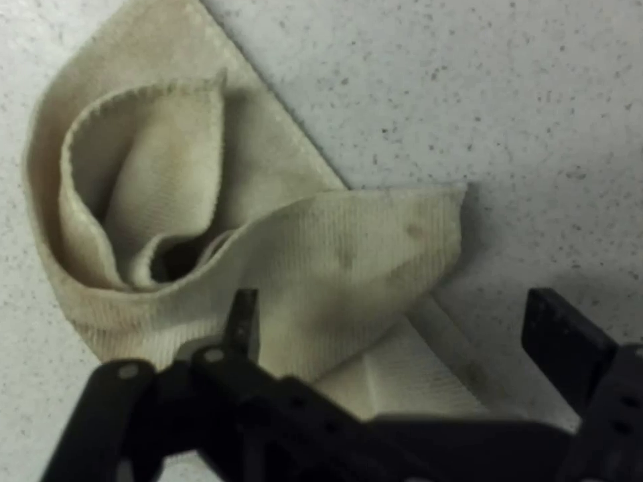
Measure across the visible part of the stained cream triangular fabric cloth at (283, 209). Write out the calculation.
True size ≈ 16.2 cm
Endpoints: (26, 152), (459, 248)
Size in pixels = √((459 - 26)² + (248 - 152)²) = 444 px
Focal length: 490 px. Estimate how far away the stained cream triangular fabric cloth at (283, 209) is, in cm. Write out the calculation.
Depth = focal length · true size / size in pixels = 490 · 16.2 / 444 = 17.9 cm
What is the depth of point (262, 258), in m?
0.182
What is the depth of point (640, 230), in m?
0.180
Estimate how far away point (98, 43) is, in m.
0.180
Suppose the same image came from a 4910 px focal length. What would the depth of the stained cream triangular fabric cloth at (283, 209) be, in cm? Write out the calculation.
Depth = focal length · true size / size in pixels = 4910 · 16.2 / 444 = 179.1 cm
